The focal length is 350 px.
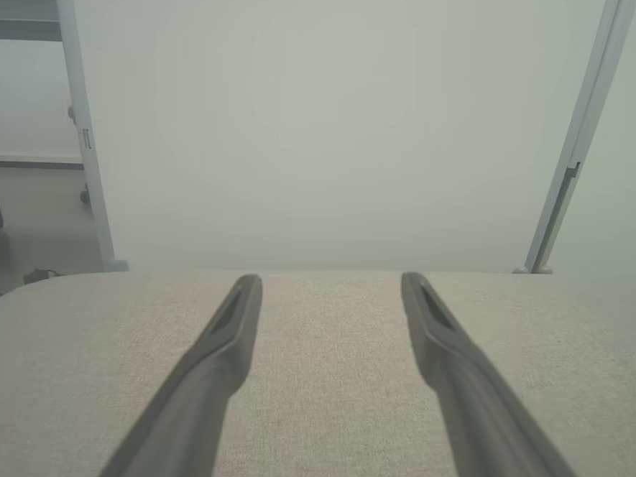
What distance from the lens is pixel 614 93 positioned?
0.712 metres

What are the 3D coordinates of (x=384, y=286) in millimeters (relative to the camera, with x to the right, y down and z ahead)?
(85, 63, 443)

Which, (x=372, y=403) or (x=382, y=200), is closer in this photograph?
(x=372, y=403)

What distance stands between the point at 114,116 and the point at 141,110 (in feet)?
0.168

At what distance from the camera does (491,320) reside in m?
0.375

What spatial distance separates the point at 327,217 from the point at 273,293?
0.368 meters

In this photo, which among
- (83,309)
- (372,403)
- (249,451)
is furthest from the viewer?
(83,309)

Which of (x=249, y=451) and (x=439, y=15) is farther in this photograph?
(x=439, y=15)

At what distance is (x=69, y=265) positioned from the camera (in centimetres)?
136.6

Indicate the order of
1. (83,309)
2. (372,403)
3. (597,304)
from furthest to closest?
(597,304) → (83,309) → (372,403)

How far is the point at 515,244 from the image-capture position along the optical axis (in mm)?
814

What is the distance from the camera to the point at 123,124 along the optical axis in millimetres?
676

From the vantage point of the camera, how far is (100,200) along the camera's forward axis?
0.723 metres

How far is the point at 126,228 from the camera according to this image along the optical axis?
2.449 ft

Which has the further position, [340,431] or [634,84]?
[634,84]

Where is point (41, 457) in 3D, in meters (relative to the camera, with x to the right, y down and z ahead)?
(-0.177, 0.140, 0.216)

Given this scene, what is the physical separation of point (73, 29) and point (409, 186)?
674 millimetres

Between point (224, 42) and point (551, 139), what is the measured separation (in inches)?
27.16

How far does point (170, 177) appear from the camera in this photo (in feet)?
2.341

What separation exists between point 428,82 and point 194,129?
1.503ft

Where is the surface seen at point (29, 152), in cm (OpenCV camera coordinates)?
(-200.9, -59.8, 251.6)

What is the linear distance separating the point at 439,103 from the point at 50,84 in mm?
2708

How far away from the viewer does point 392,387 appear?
0.276m
